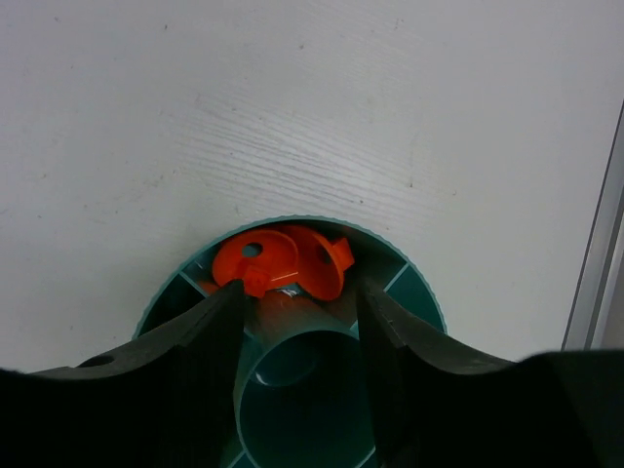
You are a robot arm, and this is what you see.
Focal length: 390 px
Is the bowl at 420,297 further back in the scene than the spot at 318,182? no
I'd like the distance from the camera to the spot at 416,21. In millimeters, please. 282 millimeters
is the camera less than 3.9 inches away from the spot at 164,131 no
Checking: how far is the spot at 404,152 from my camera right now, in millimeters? 282 millimeters
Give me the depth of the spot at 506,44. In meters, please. 0.302 meters
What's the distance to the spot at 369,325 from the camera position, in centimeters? 11.4 centimeters
